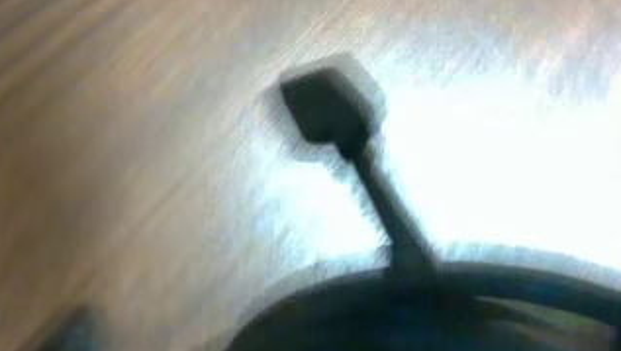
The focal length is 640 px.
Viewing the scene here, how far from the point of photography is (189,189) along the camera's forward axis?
255 millimetres

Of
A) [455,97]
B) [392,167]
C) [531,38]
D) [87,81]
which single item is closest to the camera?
[87,81]

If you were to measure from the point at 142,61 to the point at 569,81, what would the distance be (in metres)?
0.25

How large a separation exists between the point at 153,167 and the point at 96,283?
0.05 metres

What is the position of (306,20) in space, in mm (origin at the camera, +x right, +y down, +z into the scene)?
(-2, -72, 294)

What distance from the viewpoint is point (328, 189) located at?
11.43 inches

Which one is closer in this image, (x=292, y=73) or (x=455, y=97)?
(x=292, y=73)

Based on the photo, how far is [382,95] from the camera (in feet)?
1.03

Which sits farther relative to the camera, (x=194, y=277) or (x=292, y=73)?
(x=292, y=73)

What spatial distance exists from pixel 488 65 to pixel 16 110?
9.59 inches

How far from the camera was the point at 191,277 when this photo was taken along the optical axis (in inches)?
9.90

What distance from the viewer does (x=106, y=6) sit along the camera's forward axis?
9.54 inches

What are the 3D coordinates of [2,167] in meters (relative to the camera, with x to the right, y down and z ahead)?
(-0.111, -0.002, 0.216)

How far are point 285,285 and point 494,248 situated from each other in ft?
0.40

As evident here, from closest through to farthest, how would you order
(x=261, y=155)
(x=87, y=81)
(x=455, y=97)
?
(x=87, y=81)
(x=261, y=155)
(x=455, y=97)

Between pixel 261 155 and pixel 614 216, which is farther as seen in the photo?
pixel 614 216

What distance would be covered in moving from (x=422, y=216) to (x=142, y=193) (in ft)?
0.46

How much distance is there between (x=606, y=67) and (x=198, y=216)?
277 millimetres

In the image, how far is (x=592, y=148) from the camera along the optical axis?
390mm

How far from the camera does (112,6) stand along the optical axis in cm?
24.4

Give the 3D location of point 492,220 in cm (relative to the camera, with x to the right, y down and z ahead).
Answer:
(8.9, 2.2, 34.2)

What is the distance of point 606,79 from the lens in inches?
15.91

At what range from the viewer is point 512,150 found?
0.35 m
